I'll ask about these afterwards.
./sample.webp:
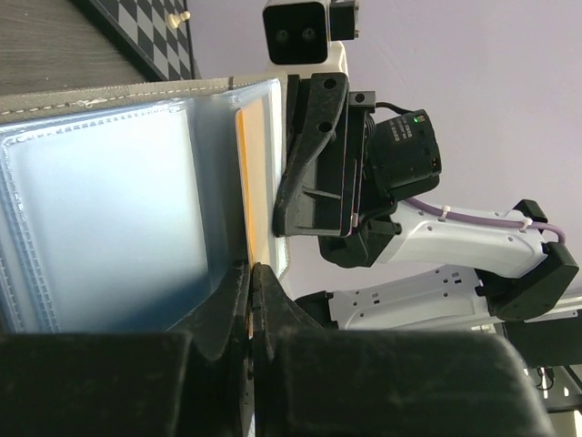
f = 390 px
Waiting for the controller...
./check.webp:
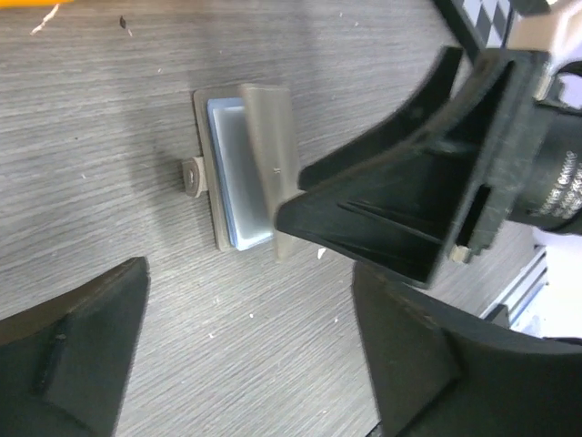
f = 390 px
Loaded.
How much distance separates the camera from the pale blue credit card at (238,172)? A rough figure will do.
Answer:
262 mm.
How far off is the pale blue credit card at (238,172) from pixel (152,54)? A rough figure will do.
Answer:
89 mm.
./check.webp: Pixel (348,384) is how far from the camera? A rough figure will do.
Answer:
355 mm.
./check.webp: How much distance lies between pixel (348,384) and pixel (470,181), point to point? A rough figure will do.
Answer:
254 mm.
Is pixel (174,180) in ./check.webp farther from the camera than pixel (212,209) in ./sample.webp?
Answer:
Yep.
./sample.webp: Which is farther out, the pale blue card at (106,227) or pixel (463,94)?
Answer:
Pixel (463,94).
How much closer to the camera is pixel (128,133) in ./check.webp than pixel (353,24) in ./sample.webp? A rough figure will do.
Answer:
49 mm.
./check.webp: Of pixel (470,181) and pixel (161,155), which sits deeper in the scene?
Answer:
Pixel (161,155).
